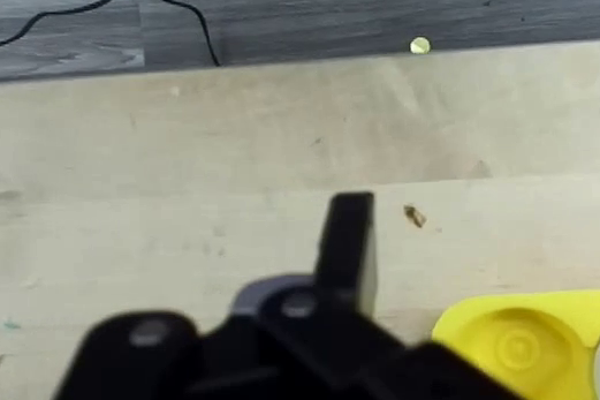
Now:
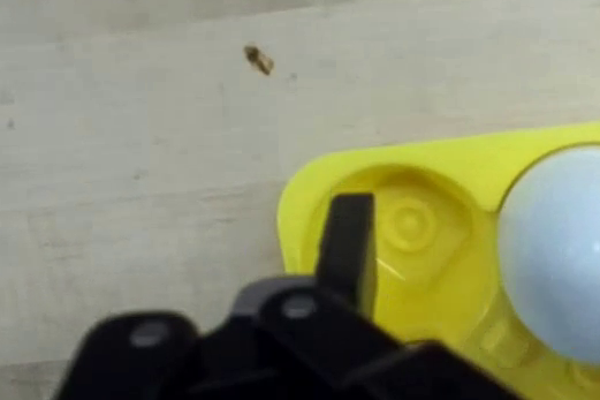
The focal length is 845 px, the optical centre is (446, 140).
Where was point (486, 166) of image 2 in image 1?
[589, 313]
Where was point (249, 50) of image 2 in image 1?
[407, 208]
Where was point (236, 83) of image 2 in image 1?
[396, 232]
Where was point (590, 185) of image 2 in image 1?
out of view
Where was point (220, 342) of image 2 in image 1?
on the gripper
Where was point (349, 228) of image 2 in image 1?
on the gripper
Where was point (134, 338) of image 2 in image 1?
on the gripper
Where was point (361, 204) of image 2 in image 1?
on the gripper
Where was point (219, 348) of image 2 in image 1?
on the gripper
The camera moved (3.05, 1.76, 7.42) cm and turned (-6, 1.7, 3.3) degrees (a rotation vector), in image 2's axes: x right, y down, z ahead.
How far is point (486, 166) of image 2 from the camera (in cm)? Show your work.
Match in image 1: (589, 313)
Lens distortion: small
With the camera's turn undone = (589, 313) rotated by (6, -1.7, -3.3) degrees = (568, 214)
Parallax in x = 568 − 486 = 82 px
Pixels from centre = 568 − 446 = 122 px
Depth = (focal length × move right − pixels from centre × move ahead) / parallax = (845 × 3.05 − 122 × 7.42) / 82 = (2577.25 − 905.24) / 82 = 1672.01 / 82 = 20.4 cm
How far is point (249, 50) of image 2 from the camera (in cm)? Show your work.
Match in image 1: (407, 208)
Lens distortion: small
With the camera's turn undone = (407, 208) rotated by (6, -1.7, -3.3) degrees = (383, 122)
Parallax in x = 383 − 249 = 134 px
Pixels from centre = 383 − 446 = -63 px
Depth = (focal length × move right − pixels from centre × move ahead) / parallax = (845 × 3.05 − (-63) × 7.42) / 134 = (2577.25 − (-467.46)) / 134 = 3044.71 / 134 = 22.7 cm
